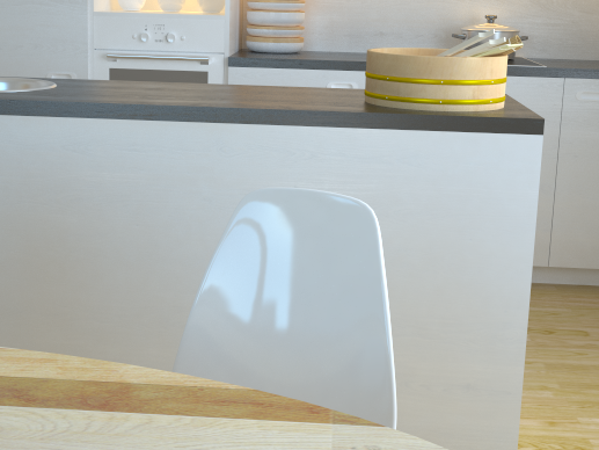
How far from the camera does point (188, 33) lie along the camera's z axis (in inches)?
169

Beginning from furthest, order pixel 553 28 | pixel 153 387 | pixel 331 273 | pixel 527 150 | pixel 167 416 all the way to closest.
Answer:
pixel 553 28
pixel 527 150
pixel 331 273
pixel 153 387
pixel 167 416

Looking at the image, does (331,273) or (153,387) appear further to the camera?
(331,273)

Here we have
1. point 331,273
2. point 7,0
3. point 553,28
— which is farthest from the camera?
point 553,28

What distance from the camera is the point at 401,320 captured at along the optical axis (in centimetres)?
265

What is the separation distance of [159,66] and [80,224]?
72.6 inches

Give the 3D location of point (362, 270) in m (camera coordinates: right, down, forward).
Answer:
(0.11, 0.08, 1.76)

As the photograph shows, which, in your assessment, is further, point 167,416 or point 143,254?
point 143,254

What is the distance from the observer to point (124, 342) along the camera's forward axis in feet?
8.85

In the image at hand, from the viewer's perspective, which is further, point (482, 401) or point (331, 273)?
point (482, 401)

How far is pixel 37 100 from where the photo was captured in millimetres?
2567

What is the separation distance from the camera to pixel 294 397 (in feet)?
5.92

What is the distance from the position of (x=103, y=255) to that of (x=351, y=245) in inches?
41.6

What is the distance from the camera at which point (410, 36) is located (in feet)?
15.9

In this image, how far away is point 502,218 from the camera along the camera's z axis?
2.58m

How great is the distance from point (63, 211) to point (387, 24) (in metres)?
2.59

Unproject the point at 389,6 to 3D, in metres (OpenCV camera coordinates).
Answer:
(0.42, -1.03, 4.81)

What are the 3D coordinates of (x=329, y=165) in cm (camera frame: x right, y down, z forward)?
(8, -15, 257)

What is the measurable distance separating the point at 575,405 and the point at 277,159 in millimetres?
1340

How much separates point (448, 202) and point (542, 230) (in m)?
1.96

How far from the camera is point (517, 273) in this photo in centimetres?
261

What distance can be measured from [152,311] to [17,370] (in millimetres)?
1278

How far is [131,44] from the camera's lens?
4328 millimetres
